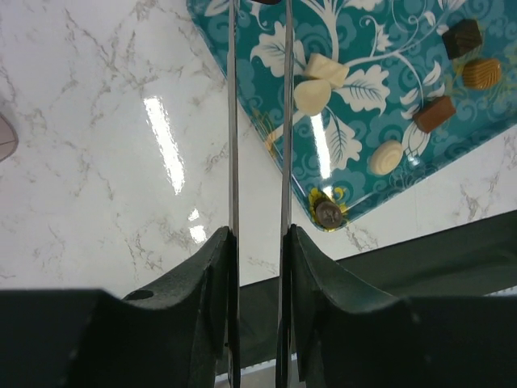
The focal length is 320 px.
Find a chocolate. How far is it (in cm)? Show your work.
Location: (434, 113)
Edges: (417, 125), (450, 101)
Span in the image = √((450 − 417)² + (125 − 101)²) = 41 px
Real span ≈ 3.8 cm
Depth = focal length × real span ÷ span in the image = 320 × 3.8 ÷ 41 = 29.7 cm
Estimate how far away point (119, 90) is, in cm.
27.7
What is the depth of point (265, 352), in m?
0.394
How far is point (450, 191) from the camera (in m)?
0.360
